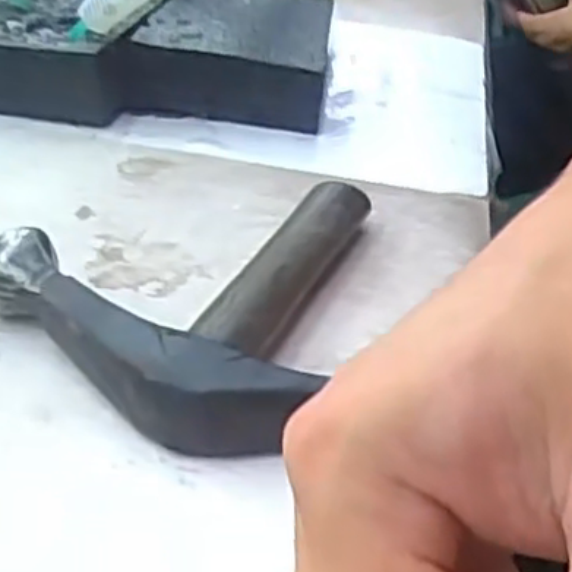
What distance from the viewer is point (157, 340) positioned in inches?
10.96

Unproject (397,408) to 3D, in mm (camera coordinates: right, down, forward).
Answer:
(18, 20, 163)

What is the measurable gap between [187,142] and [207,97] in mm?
25

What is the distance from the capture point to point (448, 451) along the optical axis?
0.16 metres

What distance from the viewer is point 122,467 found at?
0.27 m

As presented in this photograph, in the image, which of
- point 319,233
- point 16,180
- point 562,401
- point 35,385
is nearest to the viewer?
point 562,401

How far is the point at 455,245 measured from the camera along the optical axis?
0.36 m

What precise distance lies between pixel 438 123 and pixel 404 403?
0.31 metres

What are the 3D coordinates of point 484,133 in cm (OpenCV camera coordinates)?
(9.0, -6.9, 43.6)

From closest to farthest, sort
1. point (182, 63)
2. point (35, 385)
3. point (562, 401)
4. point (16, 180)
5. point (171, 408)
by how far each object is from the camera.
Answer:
point (562, 401), point (171, 408), point (35, 385), point (16, 180), point (182, 63)

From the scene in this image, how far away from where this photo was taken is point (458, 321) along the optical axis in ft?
0.55

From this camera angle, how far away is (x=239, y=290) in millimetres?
305

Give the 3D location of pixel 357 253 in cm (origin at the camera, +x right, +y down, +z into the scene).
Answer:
(2.6, -1.2, 35.7)

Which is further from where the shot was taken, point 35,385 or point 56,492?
point 35,385

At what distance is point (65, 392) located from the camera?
11.64 inches

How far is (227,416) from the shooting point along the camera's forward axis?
10.55 inches

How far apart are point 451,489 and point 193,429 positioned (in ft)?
0.40

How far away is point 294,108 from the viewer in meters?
0.42

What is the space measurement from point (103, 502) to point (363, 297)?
0.378 ft

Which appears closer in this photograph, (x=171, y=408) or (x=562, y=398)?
(x=562, y=398)

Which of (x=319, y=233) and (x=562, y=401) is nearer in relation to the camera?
(x=562, y=401)

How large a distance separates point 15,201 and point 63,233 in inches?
1.12
